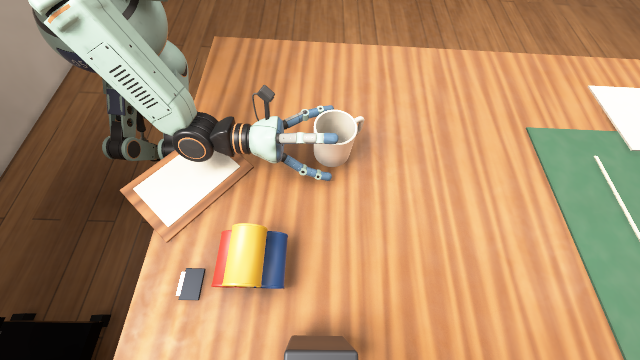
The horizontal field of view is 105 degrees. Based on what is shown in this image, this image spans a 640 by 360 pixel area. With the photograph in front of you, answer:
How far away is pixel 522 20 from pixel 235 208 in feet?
9.386

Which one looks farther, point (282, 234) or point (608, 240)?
point (608, 240)

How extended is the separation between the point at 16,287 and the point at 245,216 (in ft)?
4.462

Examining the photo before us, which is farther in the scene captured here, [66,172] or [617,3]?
[617,3]

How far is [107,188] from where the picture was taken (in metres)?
1.280

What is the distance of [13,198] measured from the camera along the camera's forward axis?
1235 millimetres

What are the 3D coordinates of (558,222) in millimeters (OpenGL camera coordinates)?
(504, -90, -519)

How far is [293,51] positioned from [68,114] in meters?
1.616

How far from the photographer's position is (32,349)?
88.9cm

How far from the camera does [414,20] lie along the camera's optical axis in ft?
6.651

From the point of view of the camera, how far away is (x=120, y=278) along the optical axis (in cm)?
110.1

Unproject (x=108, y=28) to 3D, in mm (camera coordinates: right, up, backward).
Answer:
(-285, 204, -331)

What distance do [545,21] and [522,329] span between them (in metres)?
2.818

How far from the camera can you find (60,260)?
1.121 metres

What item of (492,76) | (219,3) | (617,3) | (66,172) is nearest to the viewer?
(492,76)

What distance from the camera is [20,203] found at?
4.020ft

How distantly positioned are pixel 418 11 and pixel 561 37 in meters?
1.180

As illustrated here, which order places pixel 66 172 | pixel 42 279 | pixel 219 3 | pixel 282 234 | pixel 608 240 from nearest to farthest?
pixel 282 234 → pixel 608 240 → pixel 42 279 → pixel 66 172 → pixel 219 3

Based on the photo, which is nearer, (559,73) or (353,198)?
(353,198)

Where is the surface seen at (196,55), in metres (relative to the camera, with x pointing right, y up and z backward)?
(-0.872, 0.879, -1.734)

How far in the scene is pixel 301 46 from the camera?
72.1 centimetres

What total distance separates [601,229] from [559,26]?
2558 mm

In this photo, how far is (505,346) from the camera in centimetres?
41.7
